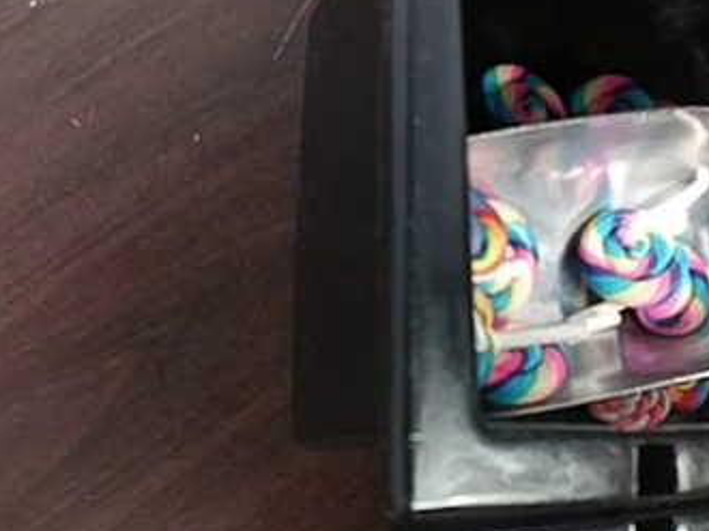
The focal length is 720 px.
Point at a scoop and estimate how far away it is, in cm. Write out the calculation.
Position in the image: (705, 175)
Endpoints: (635, 113), (682, 379)
Apparent size = √((682 - 635)² + (379 - 113)²) = 270 px
Physical size ≈ 5.7 cm
Distance = focal length · physical size / apparent size = 720 · 5.7 / 270 = 15.2 cm
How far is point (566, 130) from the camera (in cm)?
14.5
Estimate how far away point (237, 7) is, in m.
0.230
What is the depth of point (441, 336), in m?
0.078
